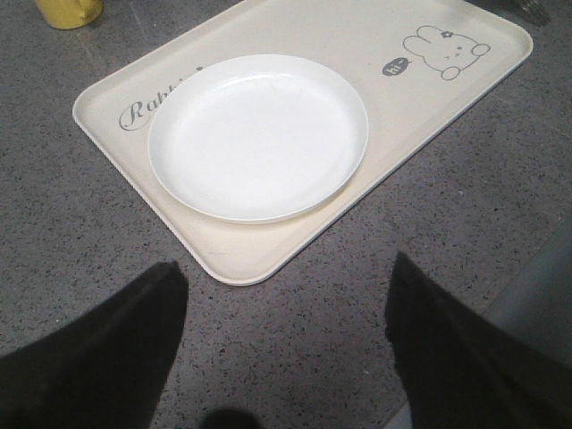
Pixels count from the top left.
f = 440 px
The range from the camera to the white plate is 380 millimetres.
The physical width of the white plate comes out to 180 millimetres.
